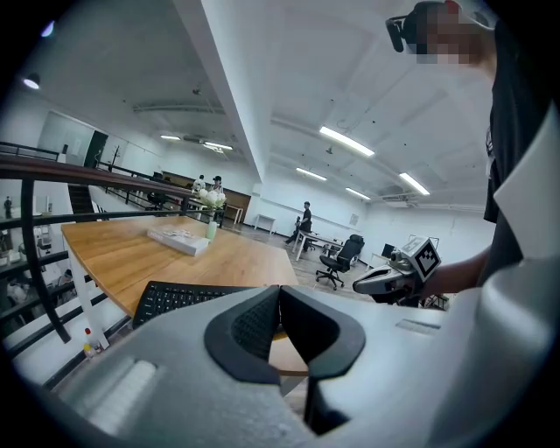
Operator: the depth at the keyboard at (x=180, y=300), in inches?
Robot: about 9.4 inches
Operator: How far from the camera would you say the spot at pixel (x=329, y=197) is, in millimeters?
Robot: about 5855 millimeters
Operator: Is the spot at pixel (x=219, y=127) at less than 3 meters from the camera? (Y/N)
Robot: N
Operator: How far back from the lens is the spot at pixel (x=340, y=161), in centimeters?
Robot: about 413.0 centimeters
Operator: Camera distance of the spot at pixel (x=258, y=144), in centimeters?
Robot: about 307.6 centimeters
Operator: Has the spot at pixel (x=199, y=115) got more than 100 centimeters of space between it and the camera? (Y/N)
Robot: Y
